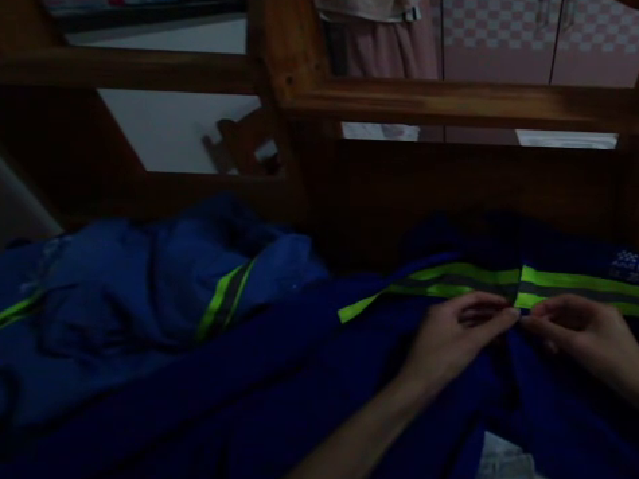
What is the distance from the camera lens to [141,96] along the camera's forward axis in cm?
96.3

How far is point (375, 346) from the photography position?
1.362 ft

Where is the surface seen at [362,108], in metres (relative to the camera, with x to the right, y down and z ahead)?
(0.032, -0.155, 0.374)

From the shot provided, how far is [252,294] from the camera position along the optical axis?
1.436ft

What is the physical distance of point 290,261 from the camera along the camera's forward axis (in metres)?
0.454

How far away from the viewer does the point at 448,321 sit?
14.77 inches

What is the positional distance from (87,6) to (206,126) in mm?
334

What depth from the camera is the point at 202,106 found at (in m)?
0.989

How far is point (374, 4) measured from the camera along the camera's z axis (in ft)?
3.379

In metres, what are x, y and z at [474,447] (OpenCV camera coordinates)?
(0.113, 0.202, 0.329)

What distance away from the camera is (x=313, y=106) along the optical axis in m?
0.390

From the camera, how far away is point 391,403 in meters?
0.324

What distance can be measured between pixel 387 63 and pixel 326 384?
47.44 inches

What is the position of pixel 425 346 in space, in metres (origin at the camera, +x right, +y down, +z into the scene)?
(0.085, 0.115, 0.360)

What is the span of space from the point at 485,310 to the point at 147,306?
29.8cm
